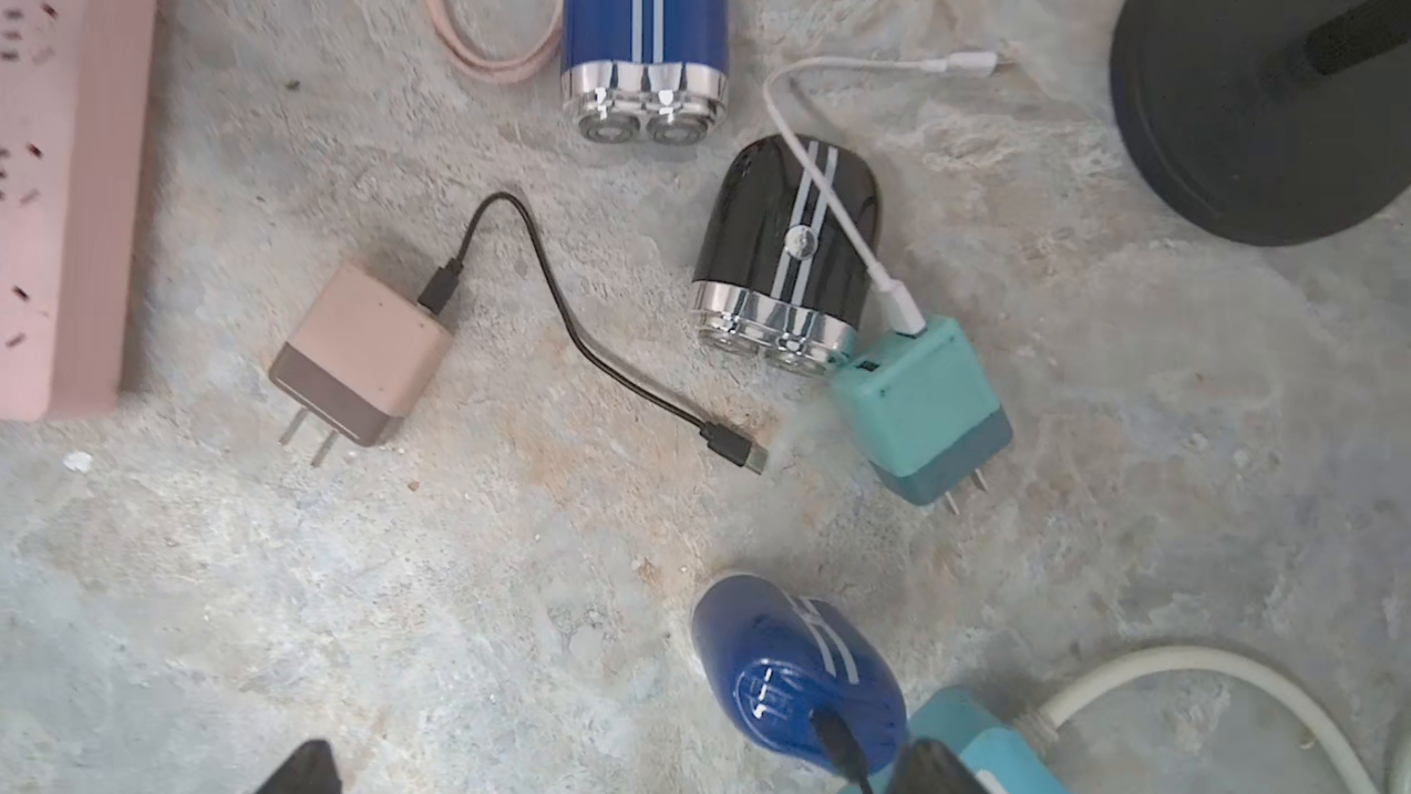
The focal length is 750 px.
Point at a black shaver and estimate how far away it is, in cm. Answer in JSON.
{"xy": [789, 239], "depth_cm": 24.0}
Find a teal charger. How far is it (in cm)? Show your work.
Position in the image: (919, 411)
Endpoints: (858, 445), (985, 375)
Apparent span = √((985 - 858)² + (445 - 375)²) = 145 px
Physical span ≈ 4.5 cm
Distance = focal length · physical span / apparent span = 750 · 4.5 / 145 = 23.3 cm
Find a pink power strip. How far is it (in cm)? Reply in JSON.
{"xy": [58, 79], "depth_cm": 23.6}
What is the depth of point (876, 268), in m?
0.238
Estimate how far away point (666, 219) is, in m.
0.273
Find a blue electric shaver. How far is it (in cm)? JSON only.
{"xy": [804, 682], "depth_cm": 19.6}
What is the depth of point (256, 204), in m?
0.271
